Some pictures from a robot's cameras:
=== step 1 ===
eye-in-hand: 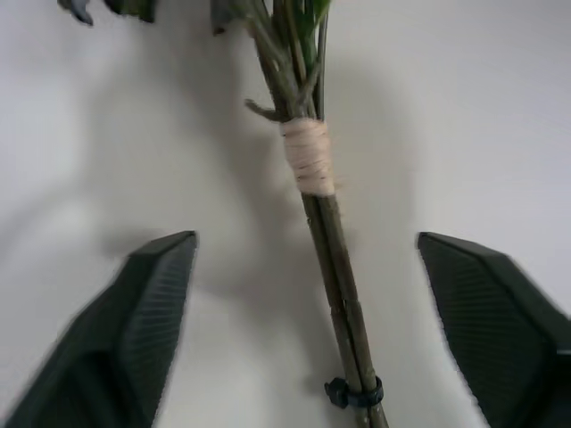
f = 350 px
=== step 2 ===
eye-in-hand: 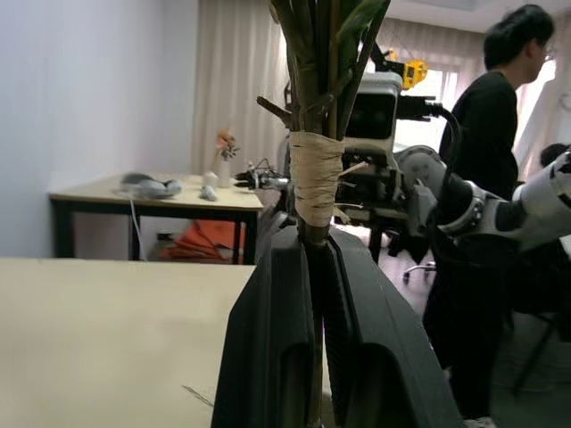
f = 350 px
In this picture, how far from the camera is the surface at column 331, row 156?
79 mm
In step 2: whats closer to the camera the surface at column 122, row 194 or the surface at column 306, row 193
the surface at column 306, row 193
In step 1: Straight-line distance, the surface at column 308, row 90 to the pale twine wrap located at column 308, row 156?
19 mm
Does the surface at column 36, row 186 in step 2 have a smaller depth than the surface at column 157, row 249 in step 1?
no
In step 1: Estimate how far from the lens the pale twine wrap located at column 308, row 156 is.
106 mm
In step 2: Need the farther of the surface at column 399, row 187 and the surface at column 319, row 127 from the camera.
the surface at column 399, row 187
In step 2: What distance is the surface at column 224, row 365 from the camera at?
60 mm
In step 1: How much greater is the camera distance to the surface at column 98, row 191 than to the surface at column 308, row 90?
27 mm
